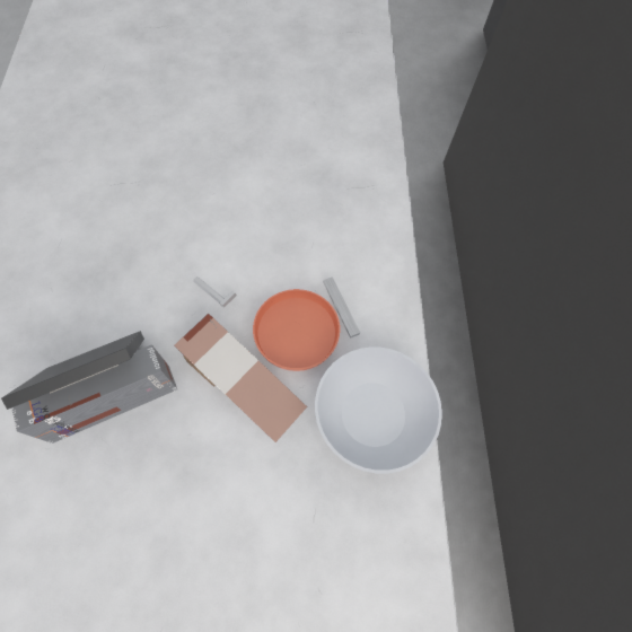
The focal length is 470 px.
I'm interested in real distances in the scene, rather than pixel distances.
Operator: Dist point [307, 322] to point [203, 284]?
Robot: approx. 13 cm
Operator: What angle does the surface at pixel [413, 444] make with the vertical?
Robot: approx. 39 deg
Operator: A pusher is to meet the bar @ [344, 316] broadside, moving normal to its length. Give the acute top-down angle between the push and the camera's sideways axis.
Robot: approx. 28 deg
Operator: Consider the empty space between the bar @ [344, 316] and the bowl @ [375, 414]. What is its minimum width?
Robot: approx. 4 cm
